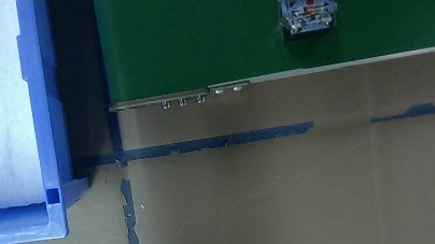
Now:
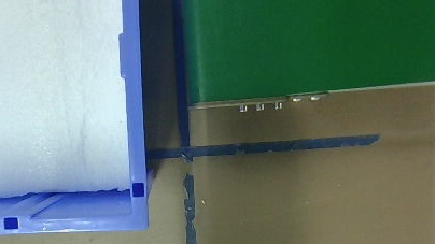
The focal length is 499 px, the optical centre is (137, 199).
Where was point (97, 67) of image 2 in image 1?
[16, 77]
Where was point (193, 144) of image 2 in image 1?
[126, 148]
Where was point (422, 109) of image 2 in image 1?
[354, 92]
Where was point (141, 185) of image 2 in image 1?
[56, 191]
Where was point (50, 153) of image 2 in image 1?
out of view
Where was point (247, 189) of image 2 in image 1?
[186, 190]
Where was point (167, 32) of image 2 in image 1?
[88, 37]
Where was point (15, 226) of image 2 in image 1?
out of view
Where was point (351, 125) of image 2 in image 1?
[284, 114]
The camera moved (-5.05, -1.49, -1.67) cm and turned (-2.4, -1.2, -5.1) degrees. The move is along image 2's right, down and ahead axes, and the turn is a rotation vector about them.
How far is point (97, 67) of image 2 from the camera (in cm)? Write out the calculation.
Same point in image 1: (16, 77)
Lens distortion: small
Without the rotation = (16, 77) rotated by (2.4, 1.2, 5.1) degrees = (38, 45)
Disparity in x = 38 - 97 = -59 px
Pixels from centre = 38 - 137 = -99 px
Depth = (focal length · move right - pixels from centre · move ahead) / disparity = (499 · (-5.05) - (-99) · (-1.67)) / (-59) = (-2519.95 - 165.33) / (-59) = -2685.28 / (-59) = 45.5 cm
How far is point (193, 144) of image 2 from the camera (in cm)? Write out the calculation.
Same point in image 1: (126, 148)
Lens distortion: small
Without the rotation = (126, 148) rotated by (2.4, 1.2, 5.1) degrees = (142, 126)
Disparity in x = 142 - 193 = -51 px
Pixels from centre = 142 - 137 = 5 px
Depth = (focal length · move right - pixels from centre · move ahead) / disparity = (499 · (-5.05) - 5 · (-1.67)) / (-51) = (-2519.95 - (-8.35)) / (-51) = -2511.6 / (-51) = 49.2 cm
